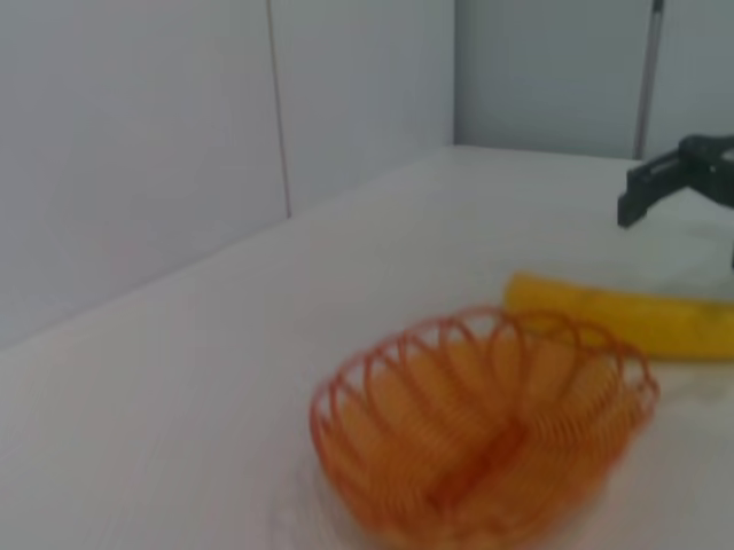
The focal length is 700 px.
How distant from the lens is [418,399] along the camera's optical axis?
1.103 ft

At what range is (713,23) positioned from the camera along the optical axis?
777 millimetres

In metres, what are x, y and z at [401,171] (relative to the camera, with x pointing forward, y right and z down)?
(0.874, 0.053, -0.134)

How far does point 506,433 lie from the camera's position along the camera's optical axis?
0.339 meters

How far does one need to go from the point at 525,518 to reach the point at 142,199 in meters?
0.388

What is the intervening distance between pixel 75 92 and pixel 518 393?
355 mm

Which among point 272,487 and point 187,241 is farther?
point 187,241

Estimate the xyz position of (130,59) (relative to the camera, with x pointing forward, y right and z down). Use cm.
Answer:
(51.3, -16.7, -16.0)

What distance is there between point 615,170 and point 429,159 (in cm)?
23.0

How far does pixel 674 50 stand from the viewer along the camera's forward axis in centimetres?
80.8

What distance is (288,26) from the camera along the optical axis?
25.65 inches

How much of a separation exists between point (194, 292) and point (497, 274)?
23.9 cm

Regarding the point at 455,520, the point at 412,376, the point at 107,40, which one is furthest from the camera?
the point at 107,40

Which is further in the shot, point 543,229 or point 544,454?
point 543,229

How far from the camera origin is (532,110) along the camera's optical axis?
3.041ft

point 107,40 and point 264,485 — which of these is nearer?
point 264,485

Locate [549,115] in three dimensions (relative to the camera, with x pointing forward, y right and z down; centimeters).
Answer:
(91.6, 24.8, -21.3)

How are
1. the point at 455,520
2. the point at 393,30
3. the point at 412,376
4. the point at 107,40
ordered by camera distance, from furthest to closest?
the point at 393,30 → the point at 107,40 → the point at 412,376 → the point at 455,520

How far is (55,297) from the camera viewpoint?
1.655ft

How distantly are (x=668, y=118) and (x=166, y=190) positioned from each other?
0.599m

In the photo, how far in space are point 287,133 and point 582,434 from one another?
452 millimetres

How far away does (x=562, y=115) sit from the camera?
2.976 feet

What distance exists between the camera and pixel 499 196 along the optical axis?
749 mm
